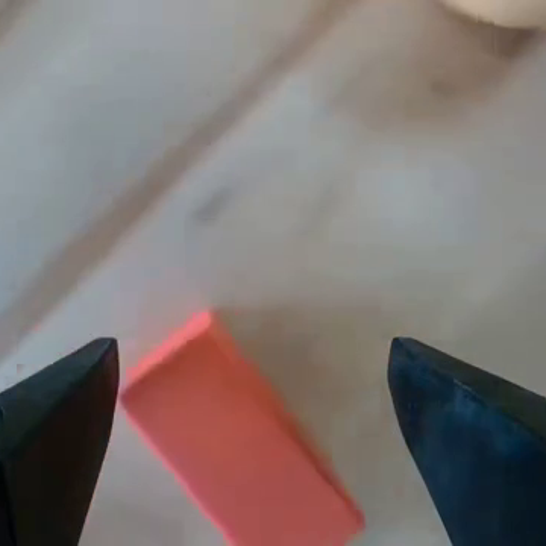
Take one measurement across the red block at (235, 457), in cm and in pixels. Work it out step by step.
Physical size ~ 3.5 cm
Edge pixels: (189, 494), (288, 416)
Apparent size = sqrt((288 - 189)**2 + (494 - 416)**2) = 126 px
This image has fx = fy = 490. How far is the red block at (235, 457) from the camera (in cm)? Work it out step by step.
Depth = focal length * physical size / apparent size = 490 * 3.5 / 126 = 13.6 cm
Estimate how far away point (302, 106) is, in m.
0.136
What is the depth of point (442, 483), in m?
0.087
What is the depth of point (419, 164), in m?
0.138
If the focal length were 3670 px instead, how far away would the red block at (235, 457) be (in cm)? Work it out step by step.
Depth = focal length * physical size / apparent size = 3670 * 3.5 / 126 = 101.9 cm
